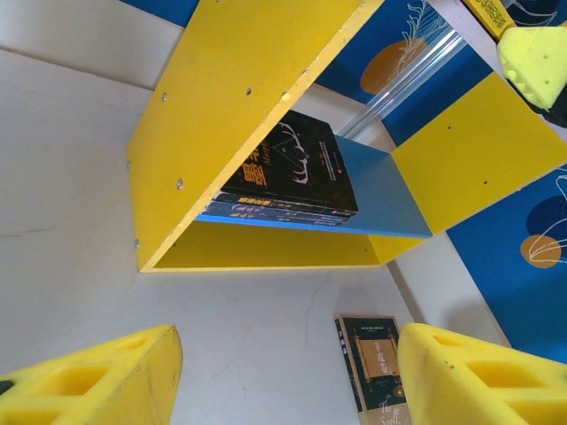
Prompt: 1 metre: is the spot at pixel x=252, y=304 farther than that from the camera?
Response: No

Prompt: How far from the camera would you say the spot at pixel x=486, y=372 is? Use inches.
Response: 2.8 inches

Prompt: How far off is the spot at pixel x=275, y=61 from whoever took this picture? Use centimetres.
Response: 25.4 centimetres

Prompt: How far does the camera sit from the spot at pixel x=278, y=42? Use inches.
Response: 10.0 inches

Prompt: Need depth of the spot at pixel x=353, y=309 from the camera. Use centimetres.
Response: 63.1 centimetres

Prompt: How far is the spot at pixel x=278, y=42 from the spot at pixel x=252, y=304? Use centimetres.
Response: 36.0 centimetres

